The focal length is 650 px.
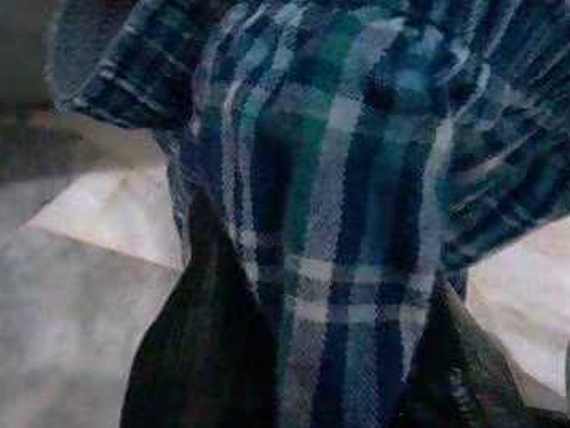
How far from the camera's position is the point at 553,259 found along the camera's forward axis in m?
0.786

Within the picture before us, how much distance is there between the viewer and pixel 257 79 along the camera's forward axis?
6.5 centimetres

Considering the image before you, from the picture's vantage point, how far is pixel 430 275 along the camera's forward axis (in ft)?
0.201

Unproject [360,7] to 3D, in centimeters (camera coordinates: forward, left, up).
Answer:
(6.7, -0.8, 2.2)

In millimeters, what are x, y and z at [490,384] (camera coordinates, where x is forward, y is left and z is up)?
(62, -19, -16)

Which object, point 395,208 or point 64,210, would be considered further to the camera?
point 64,210

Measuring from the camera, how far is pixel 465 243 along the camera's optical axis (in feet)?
0.417

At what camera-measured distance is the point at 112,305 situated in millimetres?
839

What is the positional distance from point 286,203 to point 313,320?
0.037 feet

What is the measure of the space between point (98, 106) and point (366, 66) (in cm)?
6.6

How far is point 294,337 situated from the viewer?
0.201ft

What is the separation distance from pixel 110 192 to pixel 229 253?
0.887 metres

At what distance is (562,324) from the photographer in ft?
2.469

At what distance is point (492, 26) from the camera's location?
0.242ft

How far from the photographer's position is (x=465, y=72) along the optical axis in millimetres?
70

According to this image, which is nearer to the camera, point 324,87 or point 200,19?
point 324,87

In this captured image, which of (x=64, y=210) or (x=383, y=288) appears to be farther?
(x=64, y=210)

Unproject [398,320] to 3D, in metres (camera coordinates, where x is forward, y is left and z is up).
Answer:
(0.061, -0.010, -0.010)

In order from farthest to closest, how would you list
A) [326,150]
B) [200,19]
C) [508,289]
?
[508,289] > [200,19] > [326,150]

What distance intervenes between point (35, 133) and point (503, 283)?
0.720 m

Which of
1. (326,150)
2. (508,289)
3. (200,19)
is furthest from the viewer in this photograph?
(508,289)
